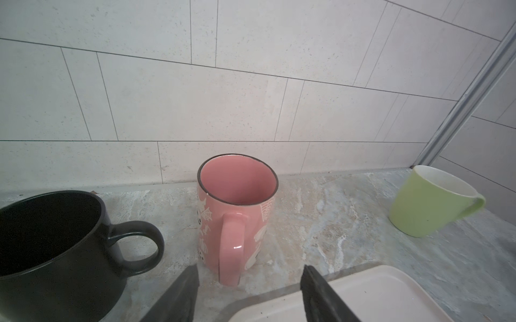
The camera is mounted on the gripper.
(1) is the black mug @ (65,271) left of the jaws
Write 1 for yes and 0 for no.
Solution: 1
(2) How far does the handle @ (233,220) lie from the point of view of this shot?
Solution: 15.1 centimetres.
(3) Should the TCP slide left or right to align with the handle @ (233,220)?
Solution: Left.
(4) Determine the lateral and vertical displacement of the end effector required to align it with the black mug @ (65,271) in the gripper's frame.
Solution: Left: 13.0 centimetres / down: 2.9 centimetres.
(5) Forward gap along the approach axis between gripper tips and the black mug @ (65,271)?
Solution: 2.0 centimetres.
